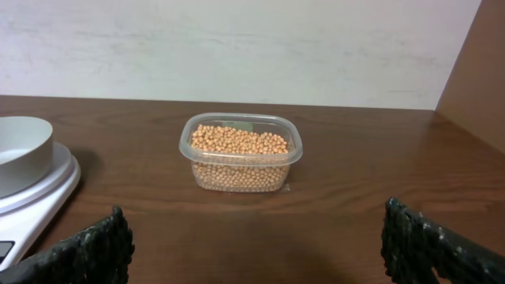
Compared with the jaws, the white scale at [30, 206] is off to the left.
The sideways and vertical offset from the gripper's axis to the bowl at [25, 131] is 28.5 cm left and 5.1 cm down.
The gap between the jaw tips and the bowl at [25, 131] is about 36.5 cm.
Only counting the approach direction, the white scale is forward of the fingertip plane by 14.7 cm.
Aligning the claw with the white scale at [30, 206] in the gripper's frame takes 24.0 cm left and 10.8 cm down.
